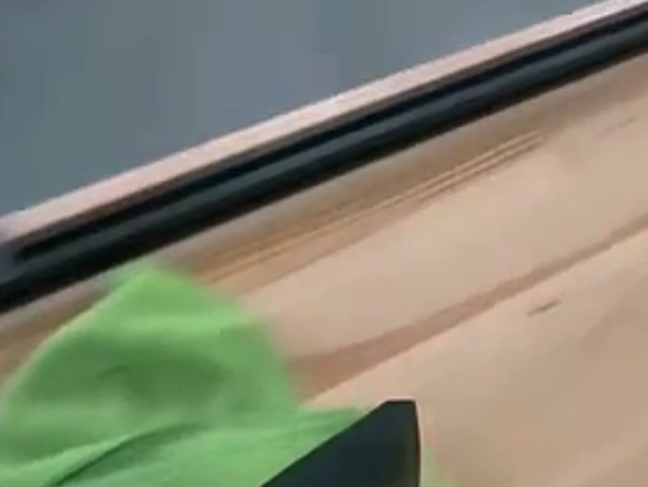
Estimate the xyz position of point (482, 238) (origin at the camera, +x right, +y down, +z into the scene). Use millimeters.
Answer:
(78, -3, 381)

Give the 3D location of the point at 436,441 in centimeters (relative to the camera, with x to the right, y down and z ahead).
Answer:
(4.8, 8.4, 32.9)

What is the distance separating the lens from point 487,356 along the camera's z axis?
0.349 meters

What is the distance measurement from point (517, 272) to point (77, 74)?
1.329 meters

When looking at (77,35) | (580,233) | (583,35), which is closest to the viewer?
(580,233)

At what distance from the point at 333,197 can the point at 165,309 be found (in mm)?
97

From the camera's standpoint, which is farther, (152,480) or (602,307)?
(602,307)

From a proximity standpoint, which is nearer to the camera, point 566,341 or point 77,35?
point 566,341

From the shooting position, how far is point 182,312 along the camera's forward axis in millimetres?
348

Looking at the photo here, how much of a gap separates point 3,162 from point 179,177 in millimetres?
1170

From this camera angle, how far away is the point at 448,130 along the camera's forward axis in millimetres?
415

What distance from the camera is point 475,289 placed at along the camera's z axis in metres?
0.366

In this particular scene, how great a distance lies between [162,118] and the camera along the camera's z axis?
1505mm

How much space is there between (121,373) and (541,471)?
17.4cm

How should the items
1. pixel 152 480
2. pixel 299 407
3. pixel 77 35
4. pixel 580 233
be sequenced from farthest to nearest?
pixel 77 35
pixel 580 233
pixel 299 407
pixel 152 480

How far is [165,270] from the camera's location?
37.0 centimetres

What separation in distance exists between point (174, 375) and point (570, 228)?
0.646 ft

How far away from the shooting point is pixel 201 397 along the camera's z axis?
331 millimetres

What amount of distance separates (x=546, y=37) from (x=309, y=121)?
0.144m

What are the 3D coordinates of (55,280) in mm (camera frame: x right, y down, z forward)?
(-110, 17, 366)

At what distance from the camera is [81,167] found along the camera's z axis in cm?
144.8

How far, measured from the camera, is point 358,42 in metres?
1.610

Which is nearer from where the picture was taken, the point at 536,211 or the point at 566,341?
the point at 566,341
